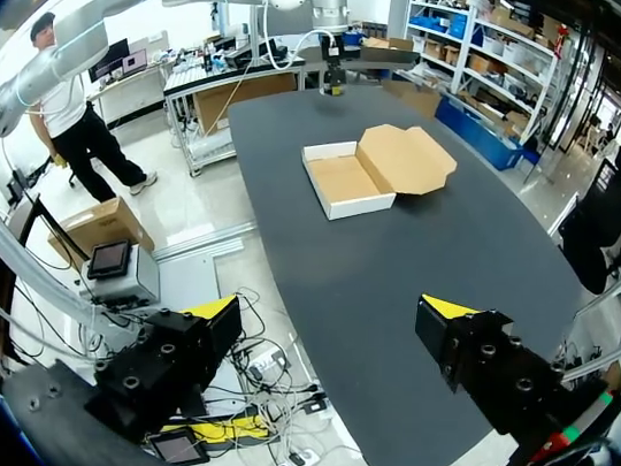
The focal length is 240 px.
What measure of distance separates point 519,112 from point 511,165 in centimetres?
92.8

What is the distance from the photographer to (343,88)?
2.121 feet

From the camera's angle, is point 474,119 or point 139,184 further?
point 474,119

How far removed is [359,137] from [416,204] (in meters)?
0.285

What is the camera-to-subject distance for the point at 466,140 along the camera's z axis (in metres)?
2.109

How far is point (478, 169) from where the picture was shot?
0.590 m

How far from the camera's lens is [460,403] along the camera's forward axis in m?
0.247

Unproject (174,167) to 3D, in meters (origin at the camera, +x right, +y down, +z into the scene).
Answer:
(-1.178, -0.534, 1.784)

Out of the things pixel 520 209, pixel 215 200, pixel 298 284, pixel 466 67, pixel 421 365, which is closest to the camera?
pixel 421 365

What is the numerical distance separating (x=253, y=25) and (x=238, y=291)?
1500mm

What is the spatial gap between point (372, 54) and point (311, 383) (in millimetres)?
2525

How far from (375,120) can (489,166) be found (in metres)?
1.943

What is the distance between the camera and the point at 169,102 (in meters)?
1.167

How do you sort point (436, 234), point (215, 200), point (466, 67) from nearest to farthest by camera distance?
point (436, 234), point (215, 200), point (466, 67)

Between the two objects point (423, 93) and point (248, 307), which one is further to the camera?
point (423, 93)

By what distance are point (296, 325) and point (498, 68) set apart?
128.87 inches

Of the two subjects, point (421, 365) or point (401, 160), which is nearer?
point (421, 365)

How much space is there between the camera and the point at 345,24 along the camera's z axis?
47.4 cm

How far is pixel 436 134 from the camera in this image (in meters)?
0.706

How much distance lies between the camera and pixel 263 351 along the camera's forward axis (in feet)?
3.165

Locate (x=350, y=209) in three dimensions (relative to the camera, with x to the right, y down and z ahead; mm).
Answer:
(76, -44, 460)

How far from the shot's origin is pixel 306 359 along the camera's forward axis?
0.946m

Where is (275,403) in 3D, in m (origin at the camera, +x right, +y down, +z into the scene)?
(-0.160, 0.704, 0.815)
